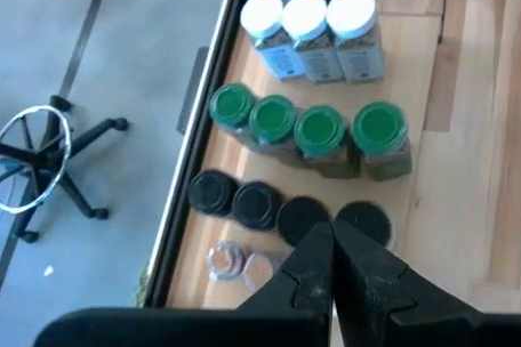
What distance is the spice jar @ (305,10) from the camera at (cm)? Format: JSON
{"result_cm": 35.1}

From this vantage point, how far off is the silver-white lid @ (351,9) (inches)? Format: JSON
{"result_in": 13.4}

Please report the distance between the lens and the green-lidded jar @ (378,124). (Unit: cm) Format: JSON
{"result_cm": 30.2}

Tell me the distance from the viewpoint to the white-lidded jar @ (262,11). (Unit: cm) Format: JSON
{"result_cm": 36.8}

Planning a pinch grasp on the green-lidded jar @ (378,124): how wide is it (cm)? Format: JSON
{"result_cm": 4.1}

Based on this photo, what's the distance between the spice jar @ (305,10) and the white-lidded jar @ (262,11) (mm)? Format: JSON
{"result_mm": 46}

